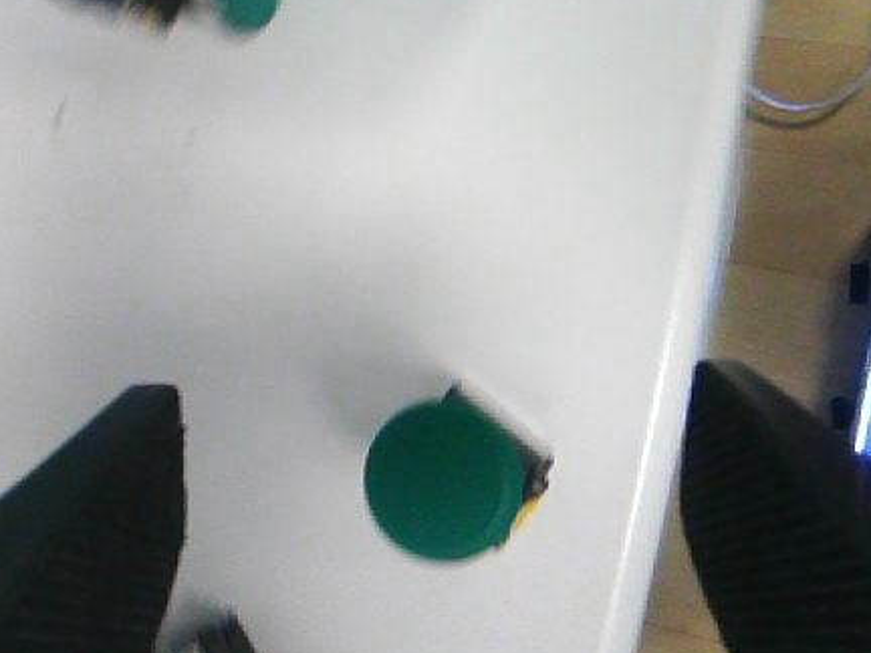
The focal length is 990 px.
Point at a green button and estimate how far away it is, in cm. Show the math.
Location: (444, 466)
Edges: (444, 400), (444, 559)
Apparent size = 559 - 400 = 159 px
Actual size ~ 3.6 cm
Distance = focal length * actual size / apparent size = 990 * 3.6 / 159 = 22.4 cm
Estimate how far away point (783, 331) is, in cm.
104.7
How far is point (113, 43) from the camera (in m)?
0.36
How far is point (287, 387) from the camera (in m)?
0.32
